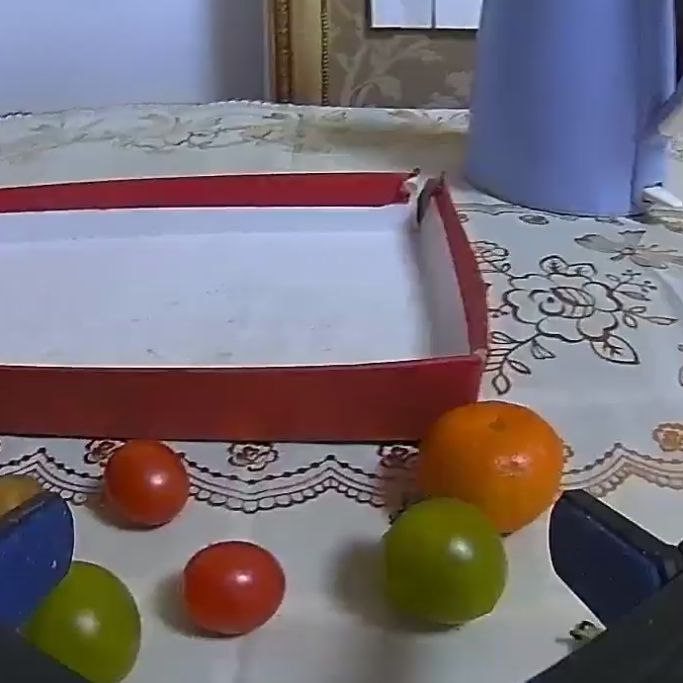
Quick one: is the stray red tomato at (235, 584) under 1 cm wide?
no
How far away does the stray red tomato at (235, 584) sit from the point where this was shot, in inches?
Maybe 7.0 in.
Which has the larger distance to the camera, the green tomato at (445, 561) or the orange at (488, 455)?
The orange is farther.
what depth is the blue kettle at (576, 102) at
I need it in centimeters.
About 42.5 cm.
